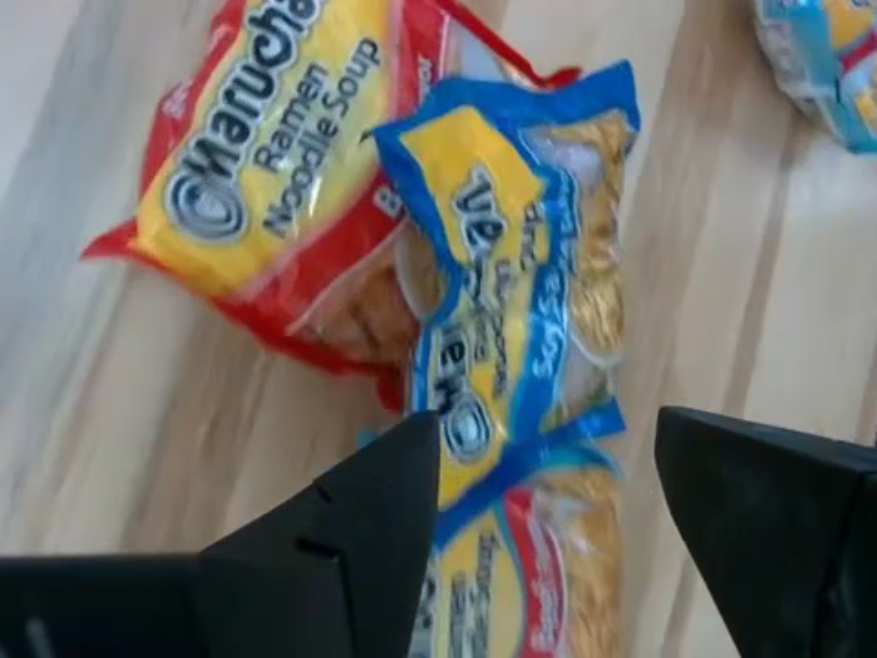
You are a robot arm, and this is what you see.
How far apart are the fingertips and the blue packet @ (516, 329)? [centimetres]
8.0cm.
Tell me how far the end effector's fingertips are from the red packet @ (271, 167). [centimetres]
12.0cm.
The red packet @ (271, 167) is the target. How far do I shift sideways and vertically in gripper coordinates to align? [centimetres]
Left by 7.6cm / up by 4.3cm.
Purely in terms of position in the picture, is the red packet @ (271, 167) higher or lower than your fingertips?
Higher.
